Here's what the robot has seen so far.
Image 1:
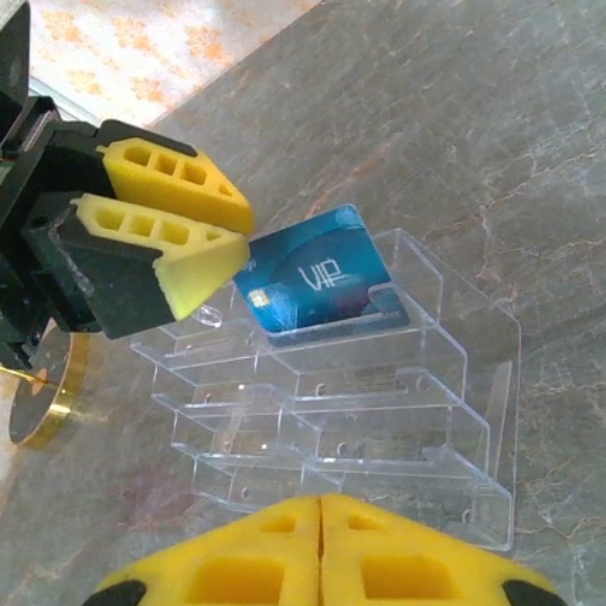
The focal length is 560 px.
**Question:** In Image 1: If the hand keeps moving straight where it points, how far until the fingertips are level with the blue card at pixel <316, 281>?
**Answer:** 5.8 in

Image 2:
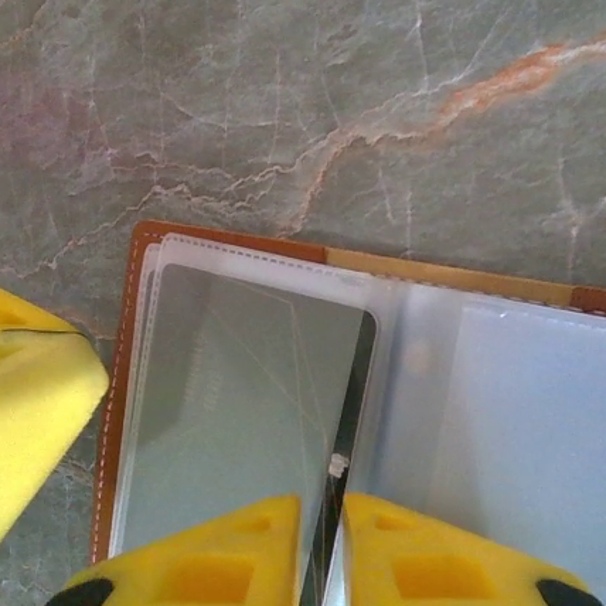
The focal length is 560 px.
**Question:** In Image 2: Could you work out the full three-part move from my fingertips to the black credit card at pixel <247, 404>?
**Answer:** left 0.6 in / up 0.1 in / forward 1.1 in

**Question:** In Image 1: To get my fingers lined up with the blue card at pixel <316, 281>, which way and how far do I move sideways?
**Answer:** left 0.1 in

